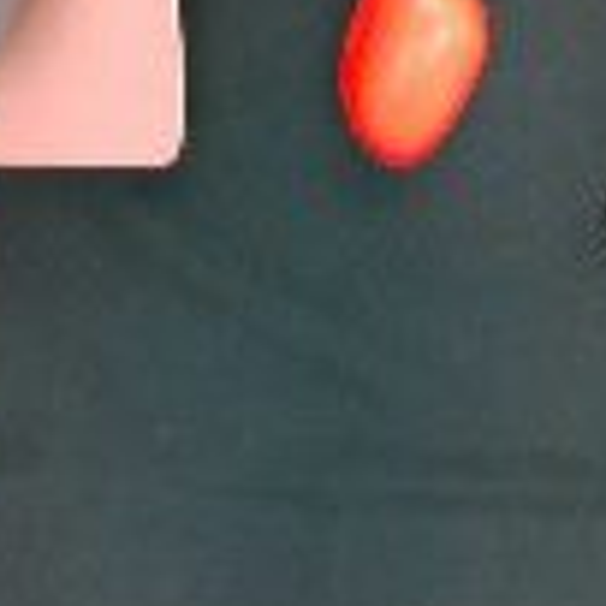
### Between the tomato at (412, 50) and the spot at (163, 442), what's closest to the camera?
The tomato at (412, 50).

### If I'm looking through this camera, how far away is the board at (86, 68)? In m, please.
The depth is 0.279 meters.

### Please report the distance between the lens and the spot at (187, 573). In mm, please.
Its depth is about 388 millimeters.

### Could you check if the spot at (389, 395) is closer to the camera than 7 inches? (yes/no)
no

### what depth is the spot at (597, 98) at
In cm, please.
32.5 centimeters or so.

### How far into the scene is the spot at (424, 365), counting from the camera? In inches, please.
About 14.1 inches from the camera.

